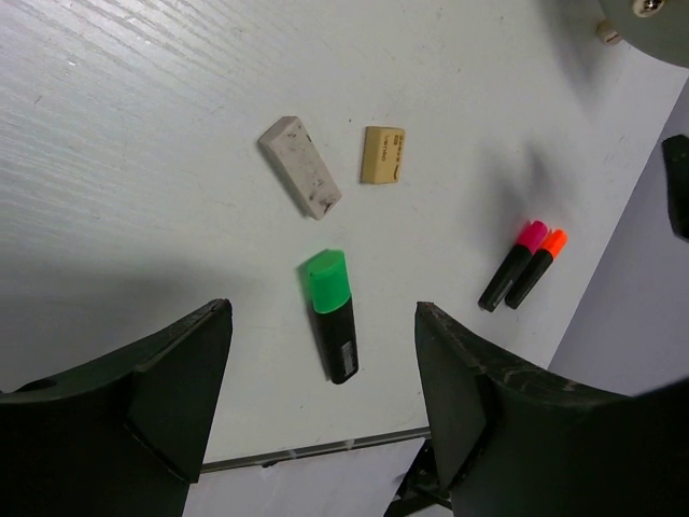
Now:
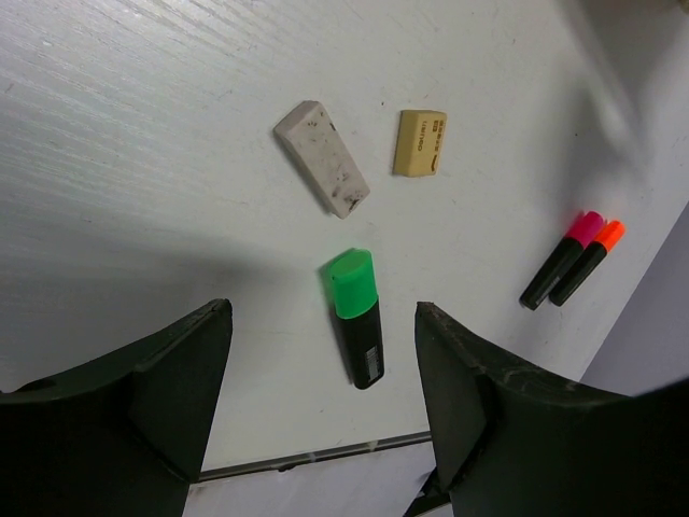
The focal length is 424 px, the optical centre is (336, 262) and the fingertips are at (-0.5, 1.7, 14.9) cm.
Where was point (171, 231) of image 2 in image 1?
[167, 229]
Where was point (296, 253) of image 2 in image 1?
[277, 253]
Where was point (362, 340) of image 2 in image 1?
[338, 335]
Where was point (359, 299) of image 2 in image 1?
[334, 294]
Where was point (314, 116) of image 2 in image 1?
[293, 129]
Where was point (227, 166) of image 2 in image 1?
[218, 171]
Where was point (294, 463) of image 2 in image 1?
[276, 460]
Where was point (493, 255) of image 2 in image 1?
[452, 259]
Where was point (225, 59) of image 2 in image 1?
[217, 80]
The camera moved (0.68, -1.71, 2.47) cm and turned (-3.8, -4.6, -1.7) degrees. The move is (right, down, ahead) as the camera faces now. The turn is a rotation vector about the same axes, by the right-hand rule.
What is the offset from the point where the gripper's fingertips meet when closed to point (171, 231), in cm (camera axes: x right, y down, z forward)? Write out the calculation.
Same point in image 1: (167, 229)
Lens distortion: small
With the camera's turn undone = (167, 229) rotated by (3.8, 4.6, 1.7) degrees = (206, 197)
Disparity in x = 206 − 171 = 35 px
Pixels from centre = 206 − 336 = -130 px
Depth = (focal length × move right − pixels from centre × move ahead) / disparity = (424 × 0.68 − (-130) × 2.47) / 35 = (288.32 − (-321.1)) / 35 = 609.42 / 35 = 17.4 cm
Right of the camera = (x − centre x) × depth / focal length = (171 − 336) × 17.4 / 424 = -6.8 cm
Down from the camera = (y − centre y) × depth / focal length = (231 − 262) × 17.4 / 424 = -1.3 cm
From the fingertips = (right, down, depth) − fingertips = (-6.8, -1.3, 17.4) − (-0.5, 1.7, 14.9) = (-6.3, -3.0, 2.5) cm
Between the fingers? no
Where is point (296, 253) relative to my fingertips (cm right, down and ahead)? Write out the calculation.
Same point in image 1: (277, 253)
Lens distortion: small
With the camera's turn undone = (277, 253) rotated by (3.8, 4.6, 1.7) degrees = (312, 224)
Disparity in y = 224 − 253 = -29 px
Pixels from centre = 224 − 262 = -38 px
Depth = (focal length × move down − pixels from centre × move ahead) / disparity = (424 × (-1.71) − (-38) × 2.47) / (-29) = (-725.04 − (-93.86)) / (-29) = -631.18 / (-29) = 21.8 cm
Right of the camera = (x − centre x) × depth / focal length = (296 − 336) × 21.8 / 424 = -2.1 cm
Down from the camera = (y − centre y) × depth / focal length = (253 − 262) × 21.8 / 424 = -0.5 cm
From the fingertips = (right, down, depth) − fingertips = (-2.1, -0.5, 21.8) − (-0.5, 1.7, 14.9) = (-1.6, -2.2, 6.9) cm
Between the fingers? no
